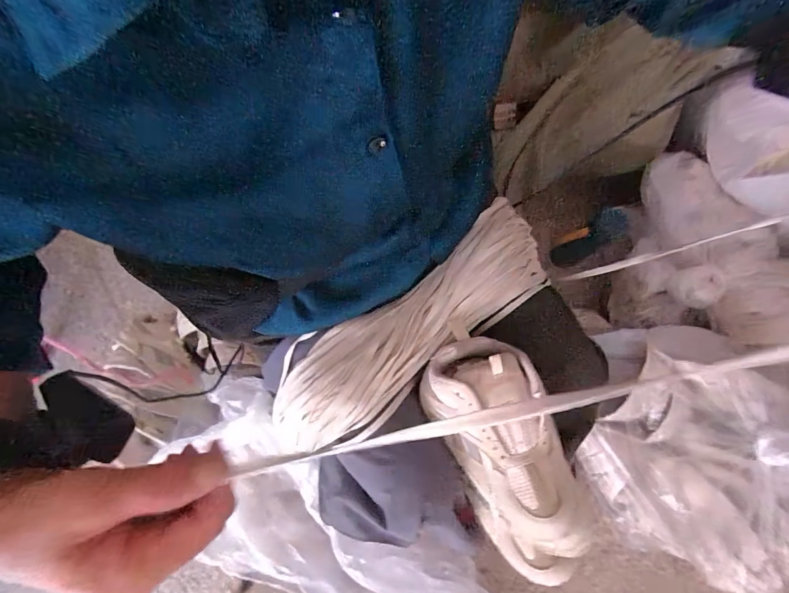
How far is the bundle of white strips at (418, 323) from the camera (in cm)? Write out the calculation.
Edges: (279, 438), (533, 237)
Physical size across the line of sight ≈ 38.8 cm
Size in pixels = √((533 − 279)² + (438 − 237)²) = 324 px
Focal length ≈ 370 px
Distance = focal length × physical size / size in pixels = 370 × 38.8 / 324 = 44.3 cm
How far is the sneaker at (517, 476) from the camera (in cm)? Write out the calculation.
Edges: (454, 341), (569, 579)
Physical size across the line of sight ≈ 30.8 cm
Size in pixels = √((569 − 454)² + (579 − 341)²) = 264 px
Distance = focal length × physical size / size in pixels = 370 × 30.8 / 264 = 43.2 cm
